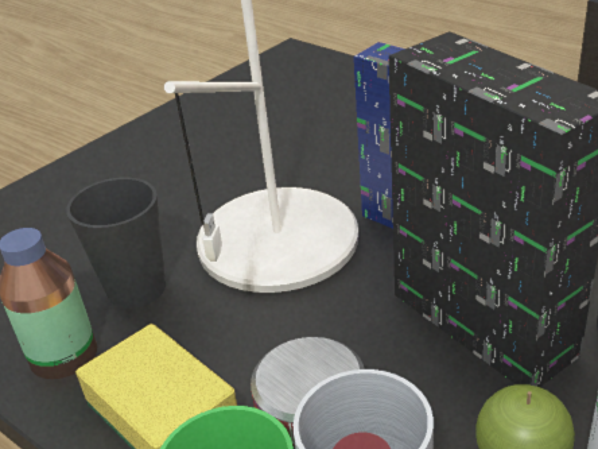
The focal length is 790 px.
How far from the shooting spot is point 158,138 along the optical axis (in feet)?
3.171

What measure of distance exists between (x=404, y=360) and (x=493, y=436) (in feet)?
0.445

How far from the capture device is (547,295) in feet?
1.757

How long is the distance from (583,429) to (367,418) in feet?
0.548

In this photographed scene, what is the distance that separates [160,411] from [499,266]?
26.1 cm

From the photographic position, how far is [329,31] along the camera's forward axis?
9.456 ft

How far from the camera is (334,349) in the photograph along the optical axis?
23.70 inches

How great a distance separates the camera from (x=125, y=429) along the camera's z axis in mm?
576

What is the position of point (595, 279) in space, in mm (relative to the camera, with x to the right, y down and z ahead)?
(266, 49, 688)

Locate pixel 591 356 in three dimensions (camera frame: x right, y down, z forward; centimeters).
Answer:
(23.4, 10.6, 61.5)

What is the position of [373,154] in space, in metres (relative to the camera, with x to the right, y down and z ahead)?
(0.071, -0.066, 0.742)

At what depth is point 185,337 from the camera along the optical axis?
2.233ft

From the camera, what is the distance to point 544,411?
503mm

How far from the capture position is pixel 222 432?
51.2cm

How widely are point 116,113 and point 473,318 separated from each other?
2045 millimetres

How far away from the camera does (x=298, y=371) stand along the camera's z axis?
588 mm
